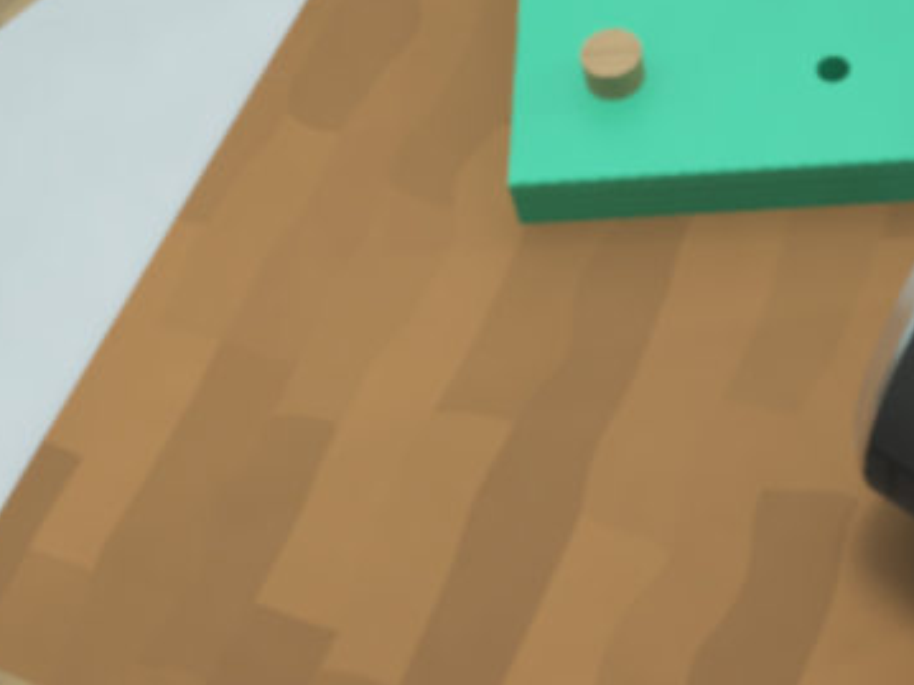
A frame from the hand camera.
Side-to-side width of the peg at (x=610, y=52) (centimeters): 1.2
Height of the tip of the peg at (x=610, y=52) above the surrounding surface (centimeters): 0.7
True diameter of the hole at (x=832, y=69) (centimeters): 0.7
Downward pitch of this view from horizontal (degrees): 57
